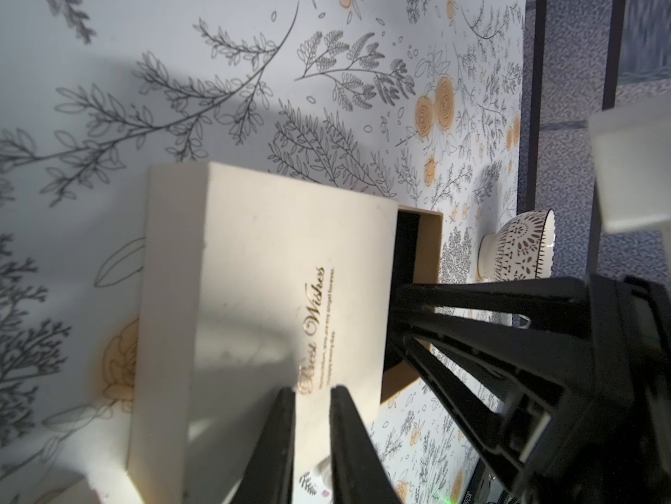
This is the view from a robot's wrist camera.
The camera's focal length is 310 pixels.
Prompt: What is the lateral distance, with direction, from the gripper tips to the box at (271, 252), in cm?
Response: It's 1.0 centimetres to the left.

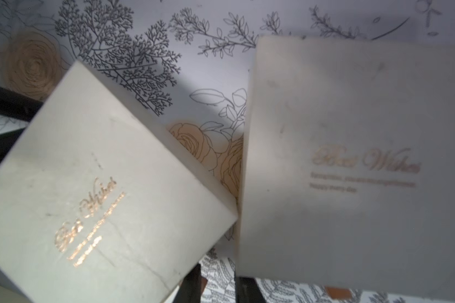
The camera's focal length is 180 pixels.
Prompt: What is the lateral distance, with direction, from the gripper tips to the cream box at (99, 213), in cm?
Response: It's 5.2 centimetres to the left.

